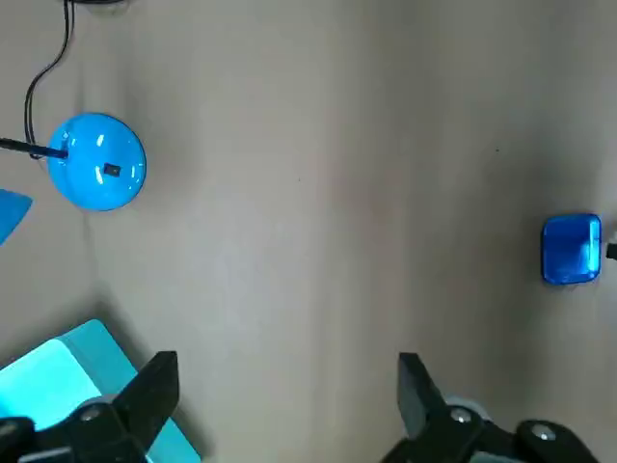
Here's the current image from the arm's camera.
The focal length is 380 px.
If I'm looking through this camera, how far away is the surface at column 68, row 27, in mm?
around 525 mm

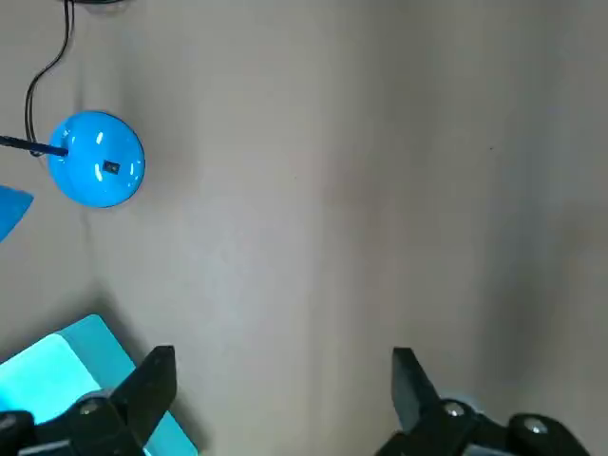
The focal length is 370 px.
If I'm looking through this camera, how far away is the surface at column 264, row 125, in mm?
around 552 mm

